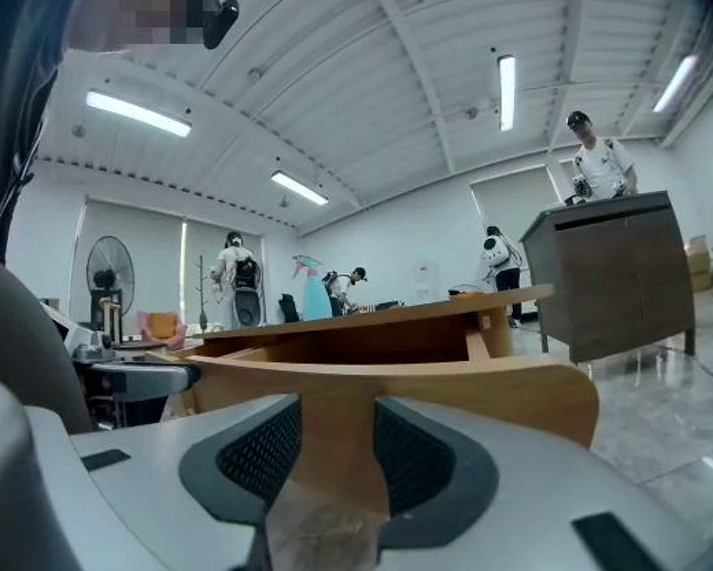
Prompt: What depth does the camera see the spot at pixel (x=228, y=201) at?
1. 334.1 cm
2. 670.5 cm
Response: 1

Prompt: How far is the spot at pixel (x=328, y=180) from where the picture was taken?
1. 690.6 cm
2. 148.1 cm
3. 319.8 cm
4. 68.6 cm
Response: 3

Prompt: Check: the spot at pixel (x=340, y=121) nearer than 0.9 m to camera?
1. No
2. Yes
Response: 1

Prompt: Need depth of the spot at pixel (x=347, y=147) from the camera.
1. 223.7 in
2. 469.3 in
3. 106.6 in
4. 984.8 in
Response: 3

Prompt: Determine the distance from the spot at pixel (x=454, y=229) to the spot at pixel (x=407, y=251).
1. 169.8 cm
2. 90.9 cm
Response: 2

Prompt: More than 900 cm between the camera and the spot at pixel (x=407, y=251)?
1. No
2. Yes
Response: 1

